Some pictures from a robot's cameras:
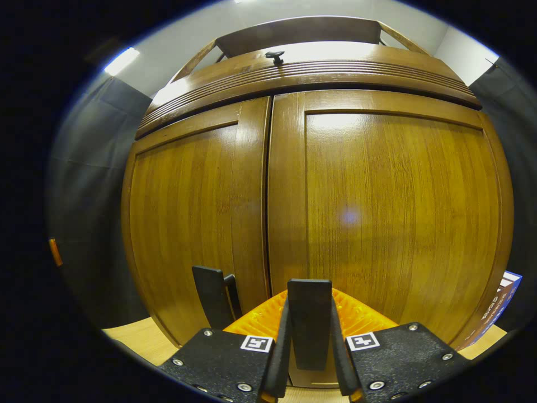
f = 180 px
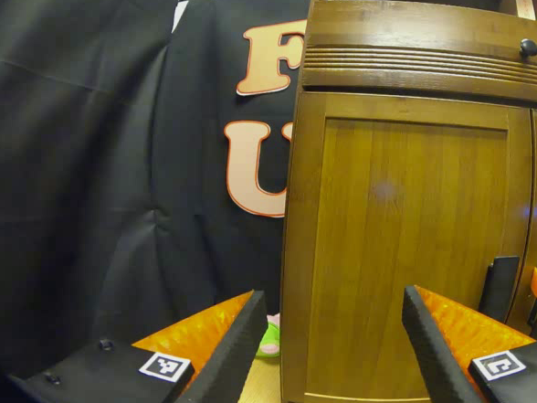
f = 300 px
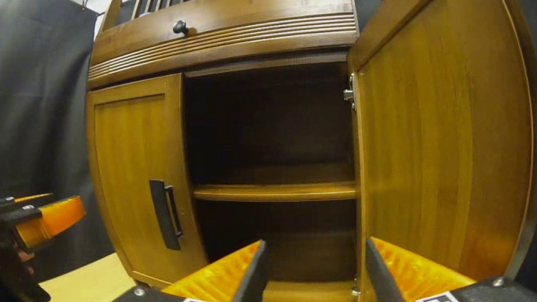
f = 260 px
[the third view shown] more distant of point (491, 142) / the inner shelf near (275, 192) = The inner shelf near (275, 192)
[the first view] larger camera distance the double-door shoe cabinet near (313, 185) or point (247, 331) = The double-door shoe cabinet near (313, 185)
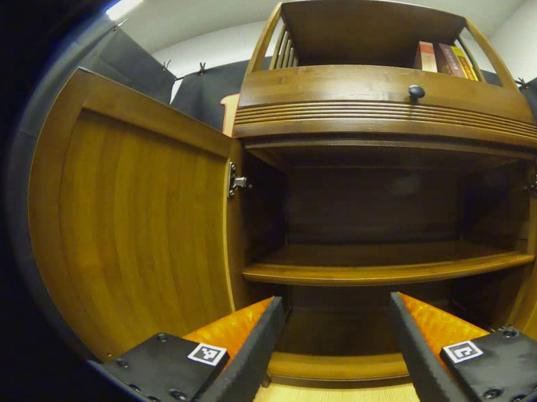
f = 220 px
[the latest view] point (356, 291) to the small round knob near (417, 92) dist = 63.0 centimetres
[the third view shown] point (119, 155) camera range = 46.5 centimetres
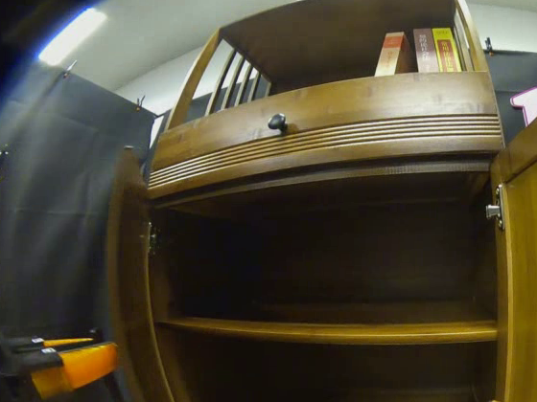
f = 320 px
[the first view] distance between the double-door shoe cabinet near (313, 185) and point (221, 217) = 10.2 centimetres
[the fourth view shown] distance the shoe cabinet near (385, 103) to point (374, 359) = 59.7 centimetres
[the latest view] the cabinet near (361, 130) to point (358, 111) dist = 3.7 centimetres
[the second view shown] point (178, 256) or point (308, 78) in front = Point (308, 78)
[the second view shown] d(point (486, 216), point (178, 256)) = 94.1 centimetres
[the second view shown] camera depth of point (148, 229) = 90.7 centimetres
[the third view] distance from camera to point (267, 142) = 82.0 centimetres
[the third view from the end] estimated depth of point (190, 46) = 40.1 centimetres
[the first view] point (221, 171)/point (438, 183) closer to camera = Point (438, 183)
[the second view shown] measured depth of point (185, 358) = 9.2 centimetres
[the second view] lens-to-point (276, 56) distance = 86.1 centimetres
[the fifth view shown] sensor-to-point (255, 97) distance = 110.2 centimetres
